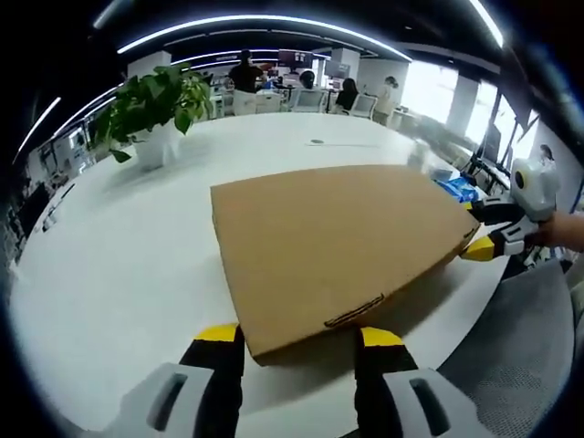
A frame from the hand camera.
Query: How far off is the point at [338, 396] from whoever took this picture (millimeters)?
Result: 127
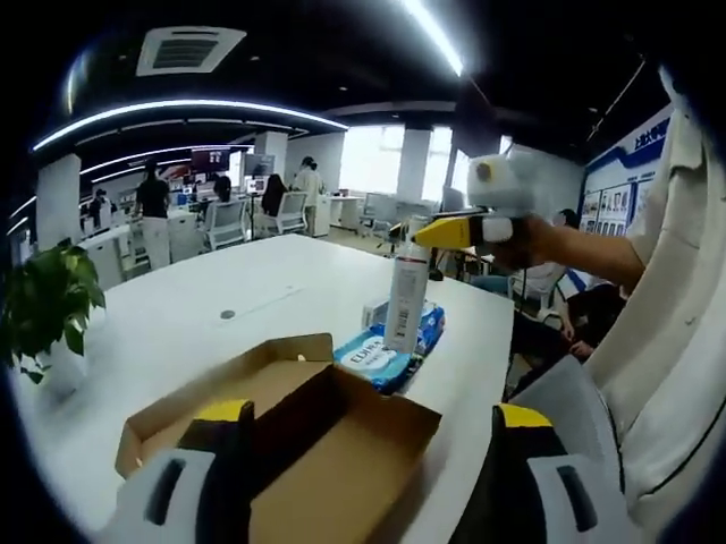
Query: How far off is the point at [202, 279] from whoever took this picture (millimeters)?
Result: 651
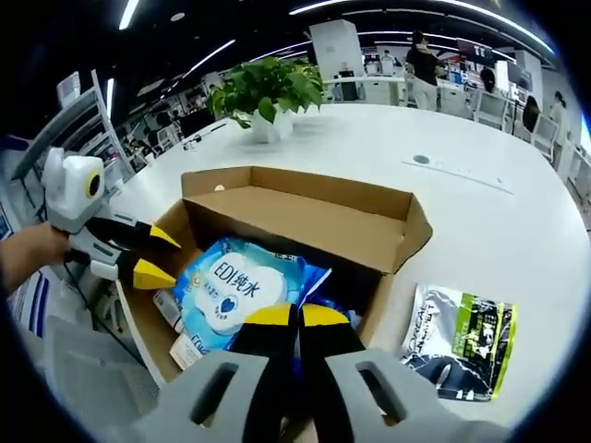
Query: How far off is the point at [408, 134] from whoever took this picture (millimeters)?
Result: 469
